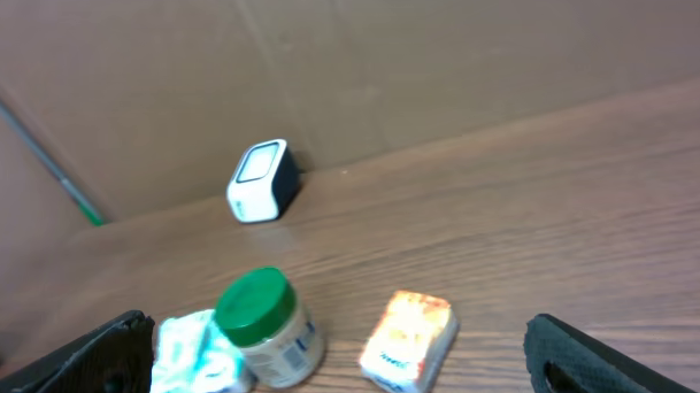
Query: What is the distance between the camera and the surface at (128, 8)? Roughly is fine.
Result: 62 centimetres
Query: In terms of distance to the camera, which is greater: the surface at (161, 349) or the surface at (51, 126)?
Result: the surface at (51, 126)
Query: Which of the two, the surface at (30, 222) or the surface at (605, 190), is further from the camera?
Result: the surface at (30, 222)
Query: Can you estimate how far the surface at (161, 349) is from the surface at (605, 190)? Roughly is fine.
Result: 48 centimetres
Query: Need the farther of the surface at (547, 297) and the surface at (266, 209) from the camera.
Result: the surface at (266, 209)
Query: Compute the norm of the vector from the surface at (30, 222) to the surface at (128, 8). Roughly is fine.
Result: 66 centimetres
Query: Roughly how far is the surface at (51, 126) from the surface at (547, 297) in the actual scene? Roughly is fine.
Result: 102 centimetres
